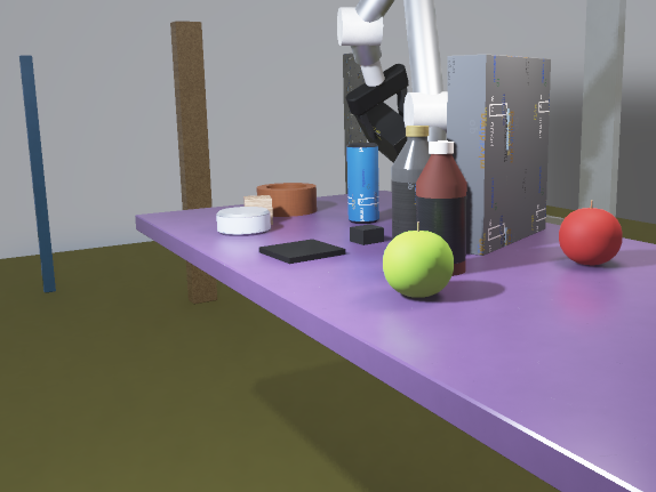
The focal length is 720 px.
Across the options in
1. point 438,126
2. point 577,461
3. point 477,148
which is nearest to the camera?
point 577,461

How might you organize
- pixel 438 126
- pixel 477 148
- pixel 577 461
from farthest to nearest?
pixel 438 126, pixel 477 148, pixel 577 461

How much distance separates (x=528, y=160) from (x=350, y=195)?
1.021ft

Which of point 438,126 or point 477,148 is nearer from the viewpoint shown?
point 477,148

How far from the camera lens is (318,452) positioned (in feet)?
7.470

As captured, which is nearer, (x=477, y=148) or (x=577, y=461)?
(x=577, y=461)

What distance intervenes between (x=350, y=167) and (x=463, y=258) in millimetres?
388

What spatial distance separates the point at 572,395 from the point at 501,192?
504mm

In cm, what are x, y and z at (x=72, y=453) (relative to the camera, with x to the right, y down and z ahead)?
(-80.3, 65.5, 234.0)

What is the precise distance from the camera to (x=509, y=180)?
1.000 m

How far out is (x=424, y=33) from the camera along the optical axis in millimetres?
1209

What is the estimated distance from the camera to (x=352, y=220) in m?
1.220

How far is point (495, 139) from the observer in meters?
0.951

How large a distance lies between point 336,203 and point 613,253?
67.1cm

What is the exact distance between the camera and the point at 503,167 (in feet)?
3.215

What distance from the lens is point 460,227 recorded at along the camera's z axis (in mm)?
853

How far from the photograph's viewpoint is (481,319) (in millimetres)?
697

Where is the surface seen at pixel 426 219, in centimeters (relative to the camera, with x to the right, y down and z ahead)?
(11.8, -3.2, 85.3)

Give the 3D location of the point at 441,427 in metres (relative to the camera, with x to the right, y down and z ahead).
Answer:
(0.382, 0.608, 2.407)

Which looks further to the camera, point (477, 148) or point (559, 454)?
point (477, 148)

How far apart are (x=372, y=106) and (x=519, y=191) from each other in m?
0.512

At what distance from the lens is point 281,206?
1302mm

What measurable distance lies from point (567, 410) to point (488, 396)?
57 millimetres
